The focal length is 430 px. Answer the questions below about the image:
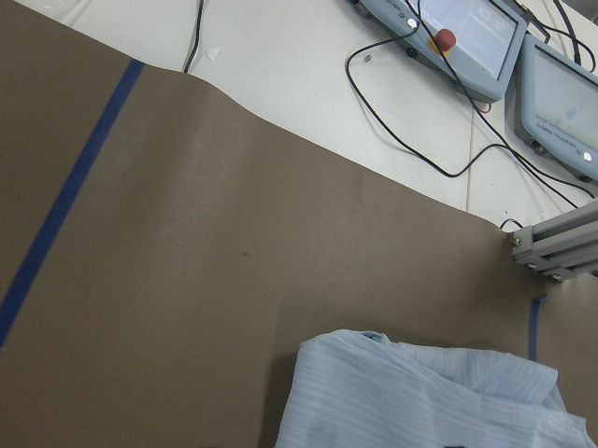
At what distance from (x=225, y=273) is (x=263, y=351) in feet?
0.19

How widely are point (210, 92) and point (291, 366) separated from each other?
0.21 m

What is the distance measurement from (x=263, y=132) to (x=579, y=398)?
0.37m

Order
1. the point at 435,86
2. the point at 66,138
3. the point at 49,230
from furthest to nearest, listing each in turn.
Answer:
the point at 435,86 → the point at 66,138 → the point at 49,230

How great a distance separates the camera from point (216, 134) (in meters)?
0.33

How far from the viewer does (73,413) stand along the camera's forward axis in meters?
0.24

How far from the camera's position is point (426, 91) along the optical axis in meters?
0.62

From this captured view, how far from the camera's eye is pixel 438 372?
0.33 m

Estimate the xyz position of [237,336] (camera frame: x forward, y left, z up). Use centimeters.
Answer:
(28.9, 4.1, -7.3)

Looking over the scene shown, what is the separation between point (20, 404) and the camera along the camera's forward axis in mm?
229

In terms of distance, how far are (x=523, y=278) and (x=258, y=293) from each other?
0.27 meters

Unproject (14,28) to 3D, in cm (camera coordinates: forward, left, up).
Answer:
(29.7, 19.6, 13.7)

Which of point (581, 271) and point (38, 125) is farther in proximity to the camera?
point (581, 271)

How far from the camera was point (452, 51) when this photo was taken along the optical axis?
24.38 inches

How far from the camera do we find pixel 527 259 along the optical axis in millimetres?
405

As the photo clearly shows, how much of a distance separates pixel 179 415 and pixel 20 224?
14.9cm

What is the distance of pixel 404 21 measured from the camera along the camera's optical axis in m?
0.59

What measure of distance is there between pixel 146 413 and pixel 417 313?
0.21m

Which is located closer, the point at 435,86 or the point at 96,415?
the point at 96,415

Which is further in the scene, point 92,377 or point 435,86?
point 435,86

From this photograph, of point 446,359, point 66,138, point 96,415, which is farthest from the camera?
point 446,359

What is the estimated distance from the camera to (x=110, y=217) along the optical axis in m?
0.28

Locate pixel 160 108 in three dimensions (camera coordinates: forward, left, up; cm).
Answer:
(32.1, 10.3, 8.7)
